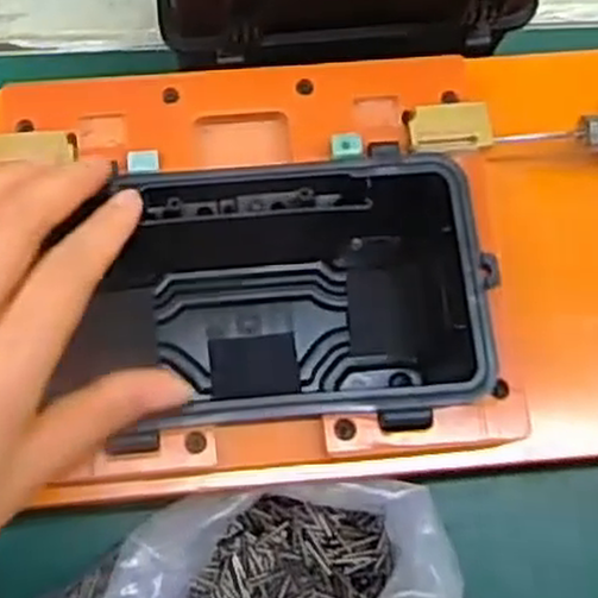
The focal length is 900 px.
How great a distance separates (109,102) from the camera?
14.29 inches

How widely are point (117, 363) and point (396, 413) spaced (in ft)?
0.434

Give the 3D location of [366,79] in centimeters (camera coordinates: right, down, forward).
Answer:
(2.8, -9.2, 37.4)

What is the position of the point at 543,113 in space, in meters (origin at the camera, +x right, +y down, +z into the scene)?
(0.108, -0.082, 0.403)

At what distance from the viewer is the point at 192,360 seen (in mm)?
411

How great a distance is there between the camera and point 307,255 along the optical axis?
0.424 meters

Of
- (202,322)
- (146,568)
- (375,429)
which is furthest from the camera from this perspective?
(202,322)

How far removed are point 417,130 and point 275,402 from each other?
12.4cm

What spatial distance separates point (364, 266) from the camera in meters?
0.423

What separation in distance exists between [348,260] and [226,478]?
119 mm

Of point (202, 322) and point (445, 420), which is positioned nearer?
point (445, 420)

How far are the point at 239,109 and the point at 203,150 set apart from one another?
0.077 feet

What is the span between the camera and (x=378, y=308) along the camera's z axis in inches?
16.56

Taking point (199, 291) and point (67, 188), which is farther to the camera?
point (199, 291)

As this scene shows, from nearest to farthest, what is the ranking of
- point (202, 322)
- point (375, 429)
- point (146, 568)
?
point (375, 429)
point (146, 568)
point (202, 322)

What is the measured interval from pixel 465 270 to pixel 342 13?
5.36 inches

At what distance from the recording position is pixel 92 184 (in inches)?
12.35

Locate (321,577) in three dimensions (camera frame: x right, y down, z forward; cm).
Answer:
(1.0, 12.6, 41.8)

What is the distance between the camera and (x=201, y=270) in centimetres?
42.1

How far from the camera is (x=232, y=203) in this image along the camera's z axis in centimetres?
37.0

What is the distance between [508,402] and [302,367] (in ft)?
0.333

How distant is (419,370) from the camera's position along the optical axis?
0.414 m

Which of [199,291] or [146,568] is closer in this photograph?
[146,568]
